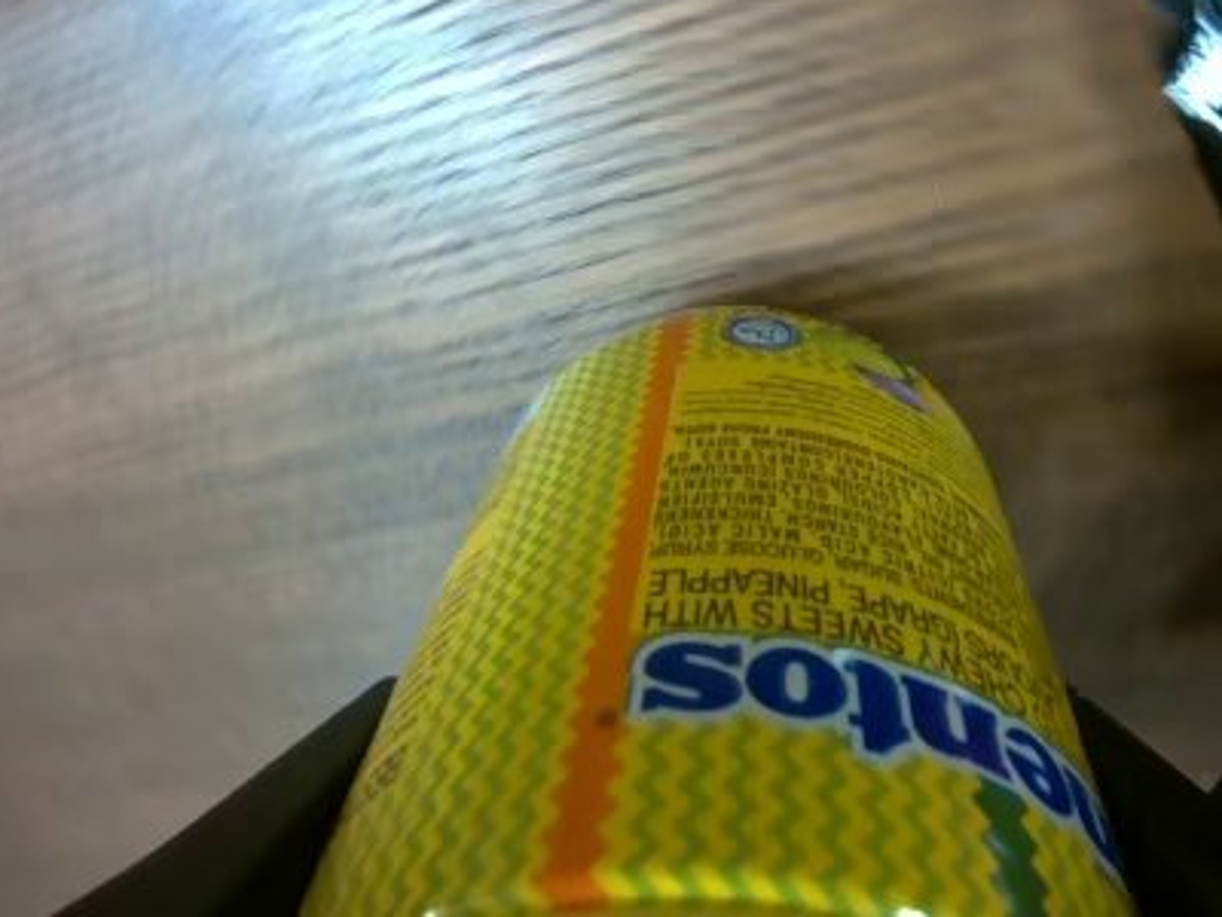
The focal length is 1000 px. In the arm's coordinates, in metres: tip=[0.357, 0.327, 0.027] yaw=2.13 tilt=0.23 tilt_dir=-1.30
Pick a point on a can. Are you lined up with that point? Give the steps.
Can: at (725, 716)
Going straight down, the gripper lands at: (787, 539)
Gap right in the image ≈ 0.006 m, ignoring height (the point only appears left of the landing spot because of the viewpoint)
Gap up in the image ≈ 0.025 m, ignoring height (the point only appears below the landing spot because of the viewpoint)
Image right, in the arm's axes = (cos(yaw), sin(yaw)) = (cos(2.13), sin(2.13)) = (-0.531, 0.848)
Image up, in the arm's axes = (-sin(yaw), cos(yaw)) = (-0.848, -0.531)
Move = gap right * image right + gap up * image up = 0.006 * (-0.531, 0.848) + 0.025 * (-0.848, -0.531) = (-0.024, -0.008) m
New position = tip + move = (0.357, 0.327) + (-0.024, -0.008) = (0.333, 0.319) m
Length of the move = sqrt((-0.024)^2 + (-0.008)^2) = 0.025 m
Lined up (within 0.02 m)? 0.025 >= 0.02, so no
